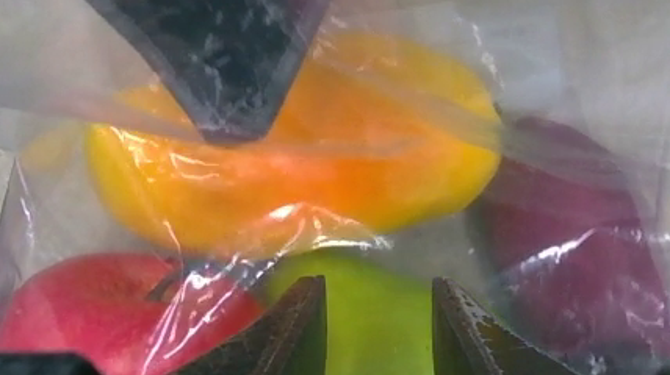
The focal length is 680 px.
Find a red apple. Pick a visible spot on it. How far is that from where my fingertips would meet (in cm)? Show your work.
Where the fingertips would meet: pixel (376, 285), depth: about 14.6 cm
Red apple: pixel (567, 249), depth: about 21.2 cm
Ahead = object depth - fingertip depth = 21.2 - 14.6 = 6.6 cm
Right of the fingertips: about 5.8 cm
Down from the fingertips: about 0.5 cm
Total distance = sqrt(ahead^2 + right^2 + down^2) = sqrt(6.6^2 + 5.8^2 + 0.5^2) = 8.8 cm
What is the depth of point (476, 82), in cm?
20.0
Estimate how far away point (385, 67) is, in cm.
18.9
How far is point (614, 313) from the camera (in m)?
0.203
